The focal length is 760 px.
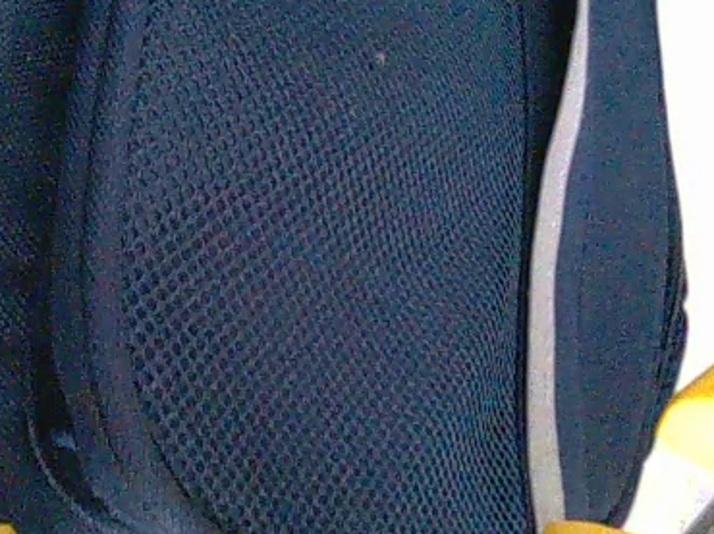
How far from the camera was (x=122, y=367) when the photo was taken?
0.324ft

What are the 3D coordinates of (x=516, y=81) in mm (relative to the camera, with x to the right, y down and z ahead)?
(33, -39, 167)

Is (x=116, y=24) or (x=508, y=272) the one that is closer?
(x=116, y=24)

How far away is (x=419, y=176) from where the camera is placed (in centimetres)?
14.2

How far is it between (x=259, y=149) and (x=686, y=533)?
1.273 ft

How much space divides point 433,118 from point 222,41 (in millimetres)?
48

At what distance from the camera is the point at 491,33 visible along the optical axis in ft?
0.53

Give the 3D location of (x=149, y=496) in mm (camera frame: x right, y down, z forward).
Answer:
(-28, 31, 99)

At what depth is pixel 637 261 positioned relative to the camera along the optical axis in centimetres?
19.0

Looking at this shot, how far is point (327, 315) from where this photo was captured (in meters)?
0.12

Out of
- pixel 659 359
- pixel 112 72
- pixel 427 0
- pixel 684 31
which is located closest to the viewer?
pixel 112 72

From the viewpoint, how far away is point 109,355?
9.8 centimetres

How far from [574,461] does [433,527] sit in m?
0.04

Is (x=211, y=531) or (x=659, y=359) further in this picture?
(x=659, y=359)

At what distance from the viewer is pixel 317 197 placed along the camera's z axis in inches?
4.88

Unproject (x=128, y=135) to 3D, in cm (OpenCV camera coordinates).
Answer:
(-3.1, -1.8, 10.1)

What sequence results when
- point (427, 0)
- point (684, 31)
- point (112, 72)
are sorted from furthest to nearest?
point (684, 31)
point (427, 0)
point (112, 72)

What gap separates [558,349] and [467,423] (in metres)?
0.03

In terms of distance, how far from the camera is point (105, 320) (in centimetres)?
9.8

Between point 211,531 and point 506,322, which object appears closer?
point 211,531

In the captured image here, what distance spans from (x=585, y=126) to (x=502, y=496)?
8.2 centimetres

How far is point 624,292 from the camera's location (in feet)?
0.60
